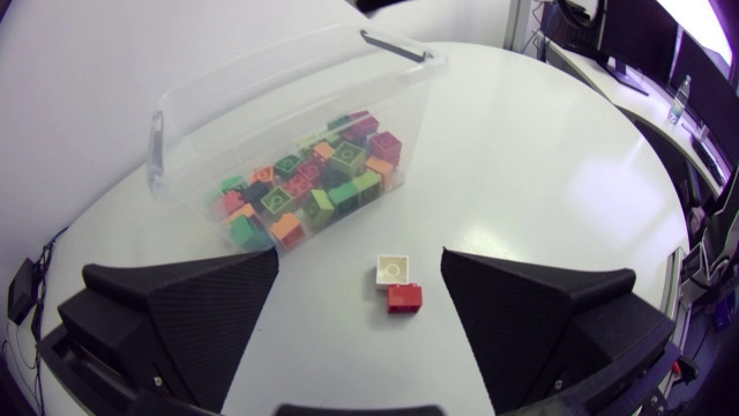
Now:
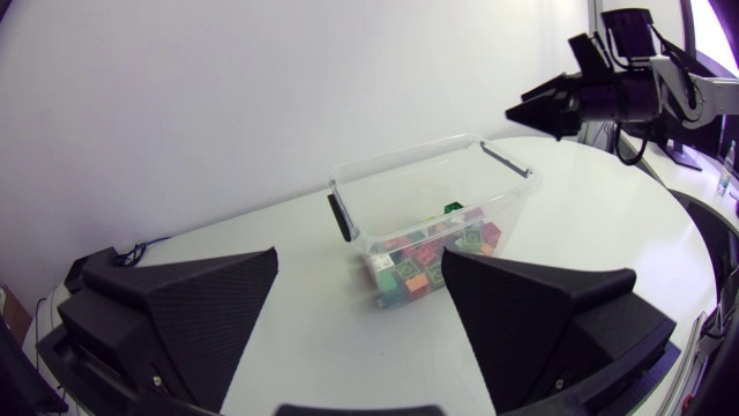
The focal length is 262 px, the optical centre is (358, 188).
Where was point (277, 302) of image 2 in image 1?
hidden
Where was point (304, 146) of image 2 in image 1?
[167, 84]
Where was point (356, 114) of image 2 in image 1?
[222, 35]
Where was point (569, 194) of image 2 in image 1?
[495, 99]
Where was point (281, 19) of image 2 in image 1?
out of view
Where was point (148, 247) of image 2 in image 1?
[54, 245]
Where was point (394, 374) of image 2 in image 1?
[278, 357]
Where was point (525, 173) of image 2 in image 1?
[422, 58]
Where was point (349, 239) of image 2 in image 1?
[156, 185]
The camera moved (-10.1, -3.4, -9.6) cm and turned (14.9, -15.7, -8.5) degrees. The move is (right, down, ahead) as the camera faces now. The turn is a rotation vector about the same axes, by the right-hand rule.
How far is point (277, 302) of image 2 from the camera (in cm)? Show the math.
In image 1: hidden, so can't triangulate
Estimated depth ≈ 40.4 cm
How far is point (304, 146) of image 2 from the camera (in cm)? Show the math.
In image 1: (167, 84)
Lens distortion: too large to triangulate
Estimated depth ≈ 63.2 cm
